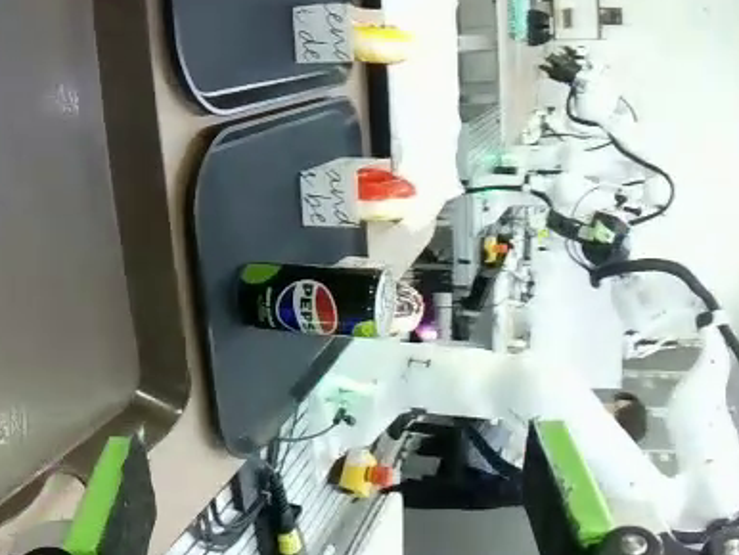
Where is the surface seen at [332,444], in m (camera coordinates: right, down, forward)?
(-0.062, 0.291, 1.173)

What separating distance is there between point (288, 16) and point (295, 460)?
68.3 centimetres

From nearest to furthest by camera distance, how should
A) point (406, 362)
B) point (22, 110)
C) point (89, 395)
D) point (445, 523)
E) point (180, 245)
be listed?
point (22, 110)
point (89, 395)
point (180, 245)
point (406, 362)
point (445, 523)

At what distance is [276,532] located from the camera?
97.9 centimetres

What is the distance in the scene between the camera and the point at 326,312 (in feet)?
1.640

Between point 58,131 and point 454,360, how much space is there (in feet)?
2.739

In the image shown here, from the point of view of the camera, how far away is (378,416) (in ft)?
3.719

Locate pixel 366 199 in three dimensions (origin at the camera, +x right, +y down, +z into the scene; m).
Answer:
(-0.002, -0.071, 0.629)

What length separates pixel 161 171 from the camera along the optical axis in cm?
37.7

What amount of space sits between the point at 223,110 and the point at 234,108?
0.73 inches

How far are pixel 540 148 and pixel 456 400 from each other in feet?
6.744

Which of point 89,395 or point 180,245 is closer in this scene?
point 89,395

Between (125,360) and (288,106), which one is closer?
(125,360)

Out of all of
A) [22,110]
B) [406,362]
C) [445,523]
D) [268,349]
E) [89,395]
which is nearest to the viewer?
[22,110]

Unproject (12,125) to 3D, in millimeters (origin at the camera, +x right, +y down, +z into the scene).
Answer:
(-169, -72, 292)

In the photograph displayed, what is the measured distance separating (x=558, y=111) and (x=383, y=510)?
2074 millimetres

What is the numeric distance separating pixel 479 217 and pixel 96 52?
2376mm

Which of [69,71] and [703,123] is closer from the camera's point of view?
[69,71]

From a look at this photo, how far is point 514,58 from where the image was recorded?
275.2cm

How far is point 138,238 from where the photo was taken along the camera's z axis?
1.266 ft

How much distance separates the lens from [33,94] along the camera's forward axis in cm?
30.3

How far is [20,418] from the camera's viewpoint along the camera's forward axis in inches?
12.21

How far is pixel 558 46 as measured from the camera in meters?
3.173
